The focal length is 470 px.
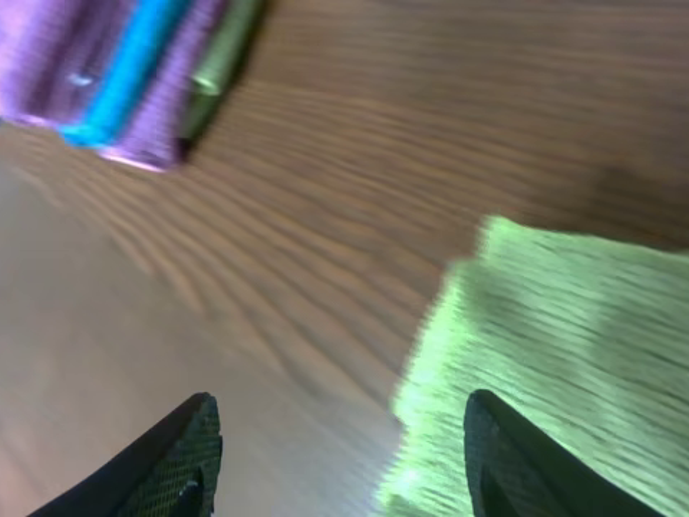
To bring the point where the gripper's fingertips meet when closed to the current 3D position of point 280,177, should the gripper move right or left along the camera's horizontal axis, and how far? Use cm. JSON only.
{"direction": "left", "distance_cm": 3.3}

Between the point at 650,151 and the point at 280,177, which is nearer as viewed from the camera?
the point at 650,151

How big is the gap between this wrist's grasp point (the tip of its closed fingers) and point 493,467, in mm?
32

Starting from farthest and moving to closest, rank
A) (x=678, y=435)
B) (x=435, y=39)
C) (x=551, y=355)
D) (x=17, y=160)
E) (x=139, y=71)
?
(x=17, y=160) → (x=139, y=71) → (x=435, y=39) → (x=551, y=355) → (x=678, y=435)

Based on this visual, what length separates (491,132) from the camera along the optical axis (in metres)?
0.188

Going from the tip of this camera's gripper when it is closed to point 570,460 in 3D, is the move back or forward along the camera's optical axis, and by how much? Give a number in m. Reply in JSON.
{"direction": "back", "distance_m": 0.028}

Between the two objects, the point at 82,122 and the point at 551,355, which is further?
the point at 82,122

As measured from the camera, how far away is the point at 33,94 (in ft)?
0.799

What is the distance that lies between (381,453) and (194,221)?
180 millimetres

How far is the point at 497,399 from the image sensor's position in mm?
89

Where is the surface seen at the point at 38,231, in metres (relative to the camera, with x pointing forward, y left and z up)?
(0.430, 0.289, 0.025)

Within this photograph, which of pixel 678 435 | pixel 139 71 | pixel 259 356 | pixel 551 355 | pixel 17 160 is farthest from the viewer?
pixel 17 160

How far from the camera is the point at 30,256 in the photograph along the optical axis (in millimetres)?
427

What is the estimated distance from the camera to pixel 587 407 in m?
0.138

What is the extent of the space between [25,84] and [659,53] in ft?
0.941

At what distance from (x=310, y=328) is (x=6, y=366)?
350 millimetres

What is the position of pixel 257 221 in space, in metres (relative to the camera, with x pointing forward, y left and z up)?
(0.256, 0.048, 0.020)

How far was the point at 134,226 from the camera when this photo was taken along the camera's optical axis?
0.331 metres

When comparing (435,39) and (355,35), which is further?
(355,35)

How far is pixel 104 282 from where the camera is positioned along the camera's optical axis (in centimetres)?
33.9

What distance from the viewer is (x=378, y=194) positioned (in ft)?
0.699

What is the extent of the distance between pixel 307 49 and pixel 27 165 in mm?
382

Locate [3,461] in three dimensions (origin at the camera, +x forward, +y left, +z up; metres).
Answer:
(0.375, 0.281, -0.167)

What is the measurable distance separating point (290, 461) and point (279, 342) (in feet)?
0.179

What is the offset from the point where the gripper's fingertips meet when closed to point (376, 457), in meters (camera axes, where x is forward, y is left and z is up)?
(0.092, -0.015, -0.045)

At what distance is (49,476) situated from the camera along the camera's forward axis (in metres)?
0.328
